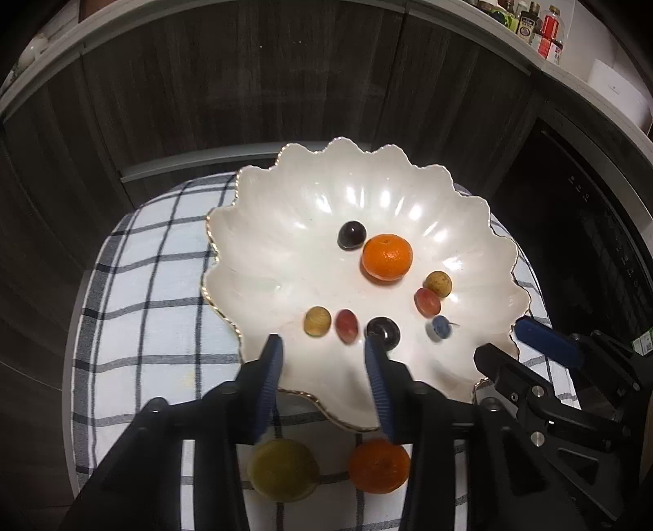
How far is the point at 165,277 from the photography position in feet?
0.712

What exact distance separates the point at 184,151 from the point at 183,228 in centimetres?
29.1

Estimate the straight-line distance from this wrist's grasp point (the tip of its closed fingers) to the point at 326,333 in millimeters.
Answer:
74

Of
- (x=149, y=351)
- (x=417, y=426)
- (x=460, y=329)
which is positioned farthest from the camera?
(x=460, y=329)

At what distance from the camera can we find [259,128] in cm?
41.3

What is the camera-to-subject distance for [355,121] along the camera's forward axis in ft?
1.416

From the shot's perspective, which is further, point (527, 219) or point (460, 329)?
point (527, 219)

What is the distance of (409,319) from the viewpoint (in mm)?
219

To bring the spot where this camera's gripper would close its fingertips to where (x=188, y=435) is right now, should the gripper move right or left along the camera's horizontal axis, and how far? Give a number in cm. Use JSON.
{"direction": "left", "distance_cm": 4.6}

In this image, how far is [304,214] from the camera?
26.1 centimetres

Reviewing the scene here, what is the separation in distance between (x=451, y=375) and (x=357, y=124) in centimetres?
47.4

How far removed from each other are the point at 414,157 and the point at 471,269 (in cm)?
40.0

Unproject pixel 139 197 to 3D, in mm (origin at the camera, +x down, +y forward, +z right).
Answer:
(-198, 465, -448)

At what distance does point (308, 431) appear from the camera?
0.544ft

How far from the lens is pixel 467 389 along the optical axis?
138 millimetres

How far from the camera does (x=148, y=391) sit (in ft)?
0.521

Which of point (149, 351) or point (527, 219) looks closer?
point (149, 351)

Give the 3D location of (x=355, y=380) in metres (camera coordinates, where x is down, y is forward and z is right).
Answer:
(0.078, 0.179, 0.025)

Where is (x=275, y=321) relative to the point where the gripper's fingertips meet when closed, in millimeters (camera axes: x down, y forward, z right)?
(-1, 62, -38)

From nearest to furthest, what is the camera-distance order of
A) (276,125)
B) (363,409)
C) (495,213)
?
(363,409), (276,125), (495,213)

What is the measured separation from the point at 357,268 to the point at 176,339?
181 millimetres

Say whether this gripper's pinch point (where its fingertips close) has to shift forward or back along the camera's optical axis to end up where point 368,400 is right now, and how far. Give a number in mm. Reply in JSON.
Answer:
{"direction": "forward", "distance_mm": 26}

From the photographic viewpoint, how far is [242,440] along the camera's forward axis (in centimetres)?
6.5

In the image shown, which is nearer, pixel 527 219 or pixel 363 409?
pixel 363 409

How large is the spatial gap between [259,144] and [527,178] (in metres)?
0.653

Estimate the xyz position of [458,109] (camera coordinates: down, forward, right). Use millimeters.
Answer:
(-373, 399, 298)

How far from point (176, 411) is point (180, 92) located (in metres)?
0.491
